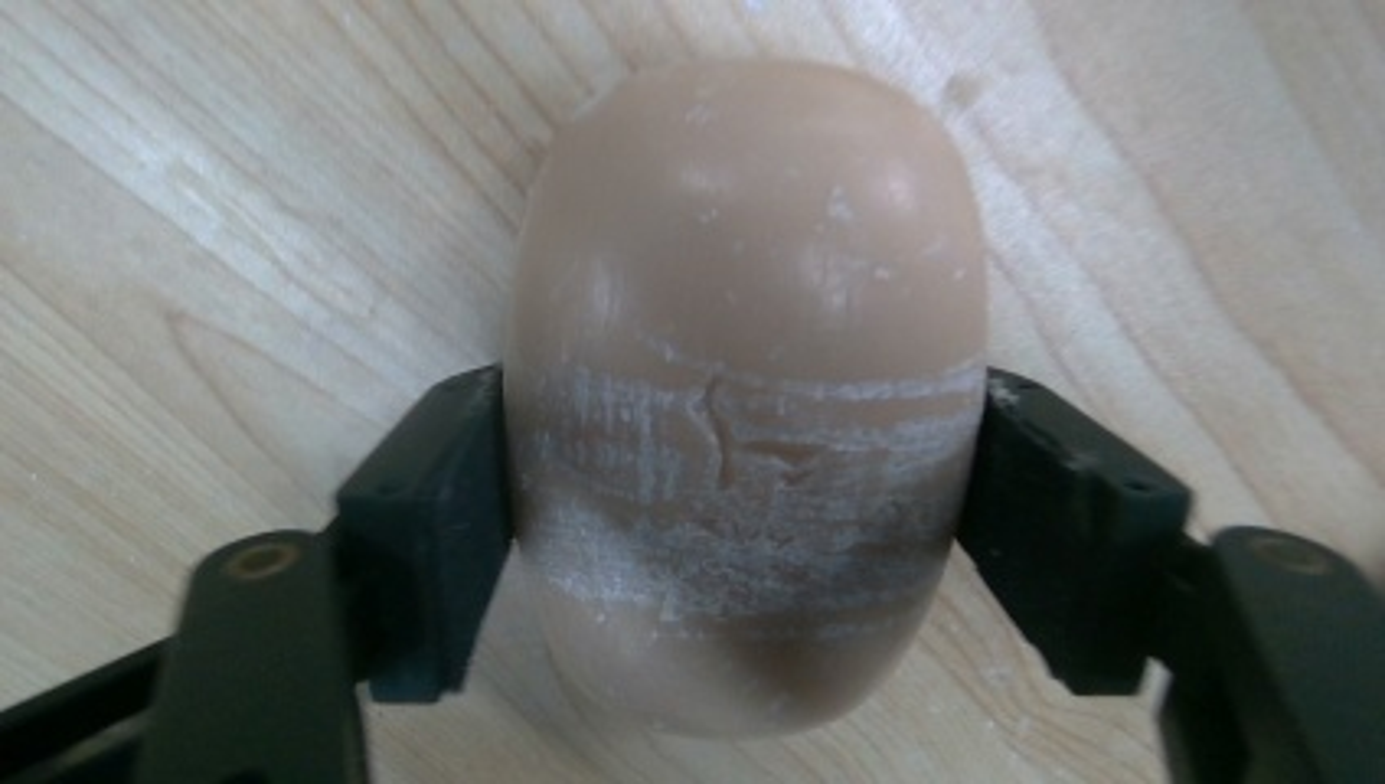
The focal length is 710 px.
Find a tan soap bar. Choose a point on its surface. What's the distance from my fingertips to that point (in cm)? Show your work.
Where the fingertips would meet: pixel (747, 432), depth ≈ 11.2 cm
Tan soap bar: pixel (749, 393), depth ≈ 7.0 cm
Forward = object depth - fingertip depth = 7.0 - 11.2 = -4.2 cm
Right of the fingertips ≈ -0.3 cm
Down from the fingertips ≈ -0.6 cm
Straight-line distance = √(forward² + right² + down²) = √((-4.2)² + (-0.3)² + (-0.6)²) = 4.3 cm
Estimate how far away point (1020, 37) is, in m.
0.087
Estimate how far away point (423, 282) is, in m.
0.098
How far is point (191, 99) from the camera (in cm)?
8.9
